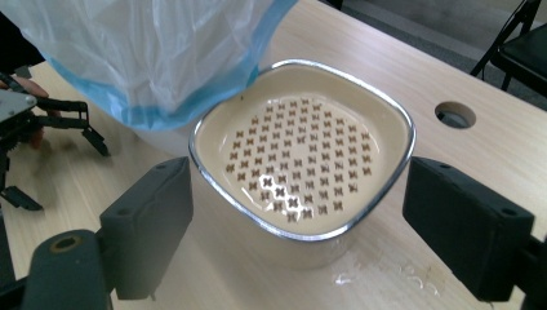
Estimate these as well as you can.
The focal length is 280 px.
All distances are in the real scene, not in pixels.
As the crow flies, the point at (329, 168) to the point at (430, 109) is 24.7 cm.
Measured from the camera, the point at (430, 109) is 37.8 cm away.
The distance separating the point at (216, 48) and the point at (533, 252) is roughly 19.2 cm.
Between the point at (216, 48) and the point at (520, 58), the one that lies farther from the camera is the point at (520, 58).
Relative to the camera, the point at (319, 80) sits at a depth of 24.9 cm.
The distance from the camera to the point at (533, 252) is 6.4 cm.
